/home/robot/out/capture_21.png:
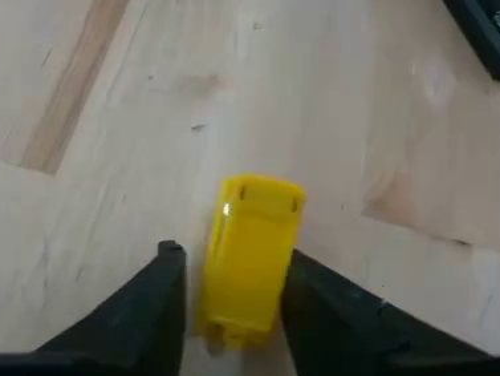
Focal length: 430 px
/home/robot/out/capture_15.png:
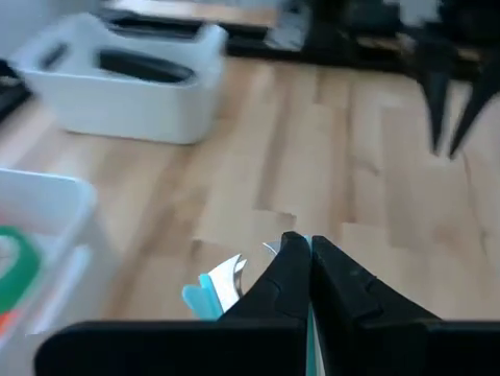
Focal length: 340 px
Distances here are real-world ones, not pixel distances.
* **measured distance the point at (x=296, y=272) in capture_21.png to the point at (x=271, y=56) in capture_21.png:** 10 centimetres.
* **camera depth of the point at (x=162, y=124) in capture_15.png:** 38 centimetres.
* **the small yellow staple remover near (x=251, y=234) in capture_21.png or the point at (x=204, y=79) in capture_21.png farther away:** The point at (x=204, y=79) in capture_21.png.
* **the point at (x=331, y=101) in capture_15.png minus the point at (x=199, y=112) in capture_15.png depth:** 6 centimetres.
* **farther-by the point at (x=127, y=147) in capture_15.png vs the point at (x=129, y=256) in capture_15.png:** 8 centimetres.
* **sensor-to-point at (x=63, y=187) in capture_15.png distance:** 27 centimetres.
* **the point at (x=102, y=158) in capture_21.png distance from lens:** 14 centimetres.
